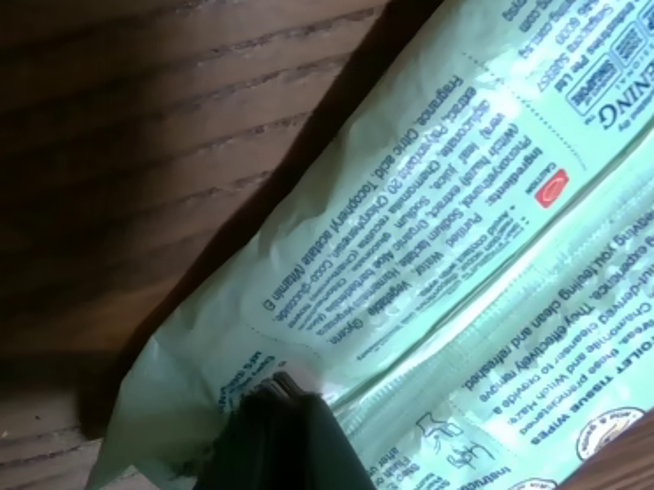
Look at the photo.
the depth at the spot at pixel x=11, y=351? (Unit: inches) 3.3 inches
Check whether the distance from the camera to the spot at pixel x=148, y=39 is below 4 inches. yes
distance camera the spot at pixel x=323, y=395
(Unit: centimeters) 8.8 centimeters
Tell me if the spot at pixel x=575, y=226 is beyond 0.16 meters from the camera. no
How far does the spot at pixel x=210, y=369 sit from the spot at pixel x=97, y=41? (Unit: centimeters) 4.9 centimeters
